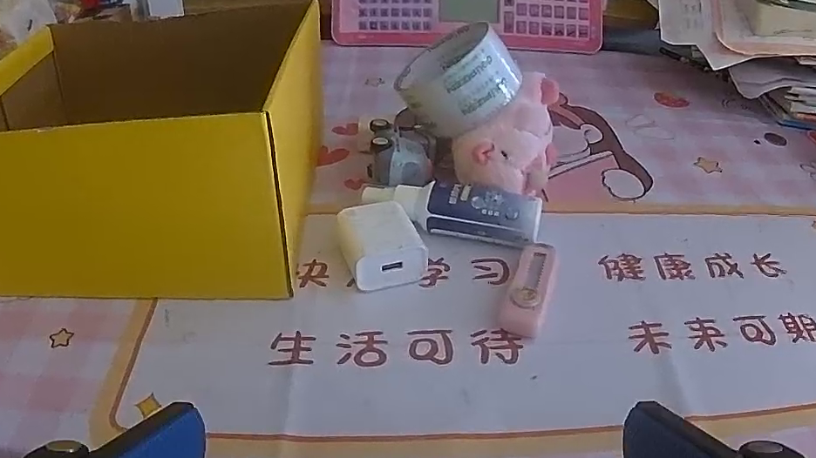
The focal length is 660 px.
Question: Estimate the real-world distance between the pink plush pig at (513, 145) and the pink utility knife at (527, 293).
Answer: Estimated: 4.7 in.

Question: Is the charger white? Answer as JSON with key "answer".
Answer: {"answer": "yes"}

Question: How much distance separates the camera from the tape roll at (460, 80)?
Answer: I'd say 16.5 in.

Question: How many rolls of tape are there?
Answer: There is one roll of tape.

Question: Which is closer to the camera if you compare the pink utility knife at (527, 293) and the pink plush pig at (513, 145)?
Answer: Looks like the pink utility knife.

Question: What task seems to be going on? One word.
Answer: Tidying

